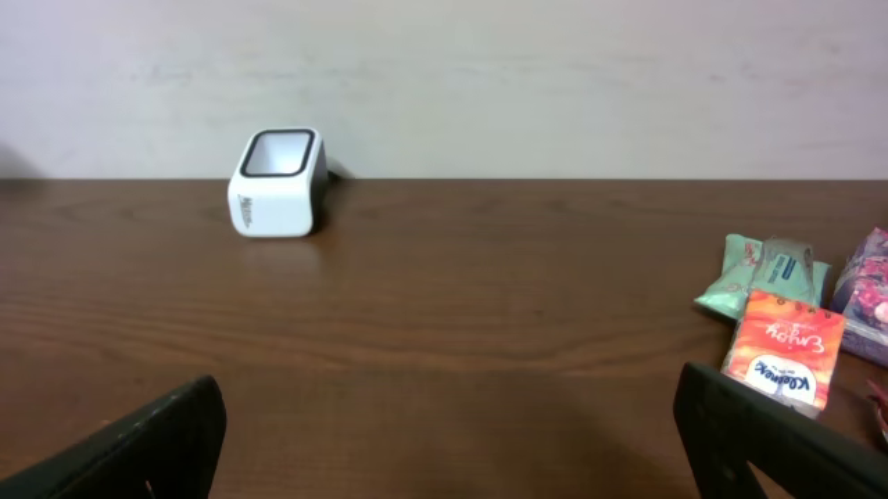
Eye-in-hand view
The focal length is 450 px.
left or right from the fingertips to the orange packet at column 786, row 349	right
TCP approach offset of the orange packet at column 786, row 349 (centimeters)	16.3
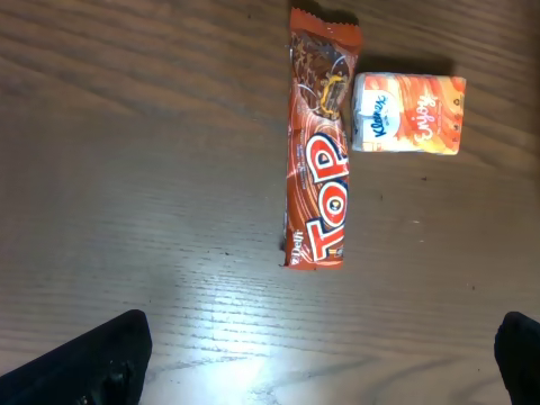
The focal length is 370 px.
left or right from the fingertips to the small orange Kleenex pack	right
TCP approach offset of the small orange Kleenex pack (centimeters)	17.5
